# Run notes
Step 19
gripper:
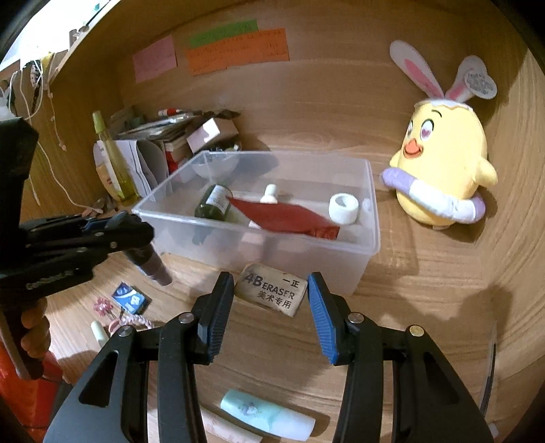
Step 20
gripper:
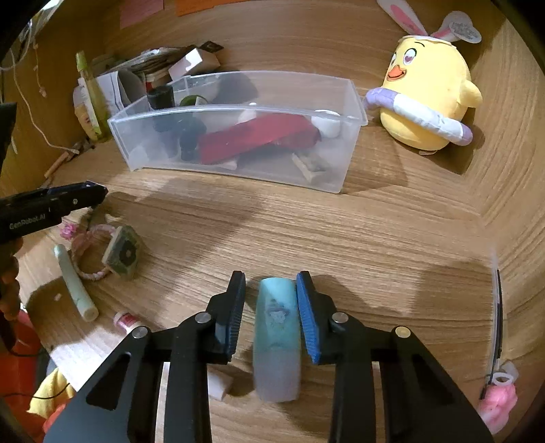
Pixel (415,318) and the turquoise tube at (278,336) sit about 9.5 centimeters from each other.
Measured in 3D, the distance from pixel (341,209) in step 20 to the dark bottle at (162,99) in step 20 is 18.8 centimeters.
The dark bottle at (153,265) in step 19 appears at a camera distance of 16.3 centimeters.
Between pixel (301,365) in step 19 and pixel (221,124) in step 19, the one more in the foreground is pixel (301,365) in step 19.
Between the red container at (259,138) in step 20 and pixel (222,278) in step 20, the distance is 10.8 centimeters.
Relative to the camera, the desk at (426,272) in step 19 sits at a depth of 18.9 centimeters.
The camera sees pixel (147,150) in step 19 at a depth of 31.2 centimeters.
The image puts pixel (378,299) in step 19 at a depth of 18.0 centimeters.
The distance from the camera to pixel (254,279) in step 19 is 11.9 centimeters.
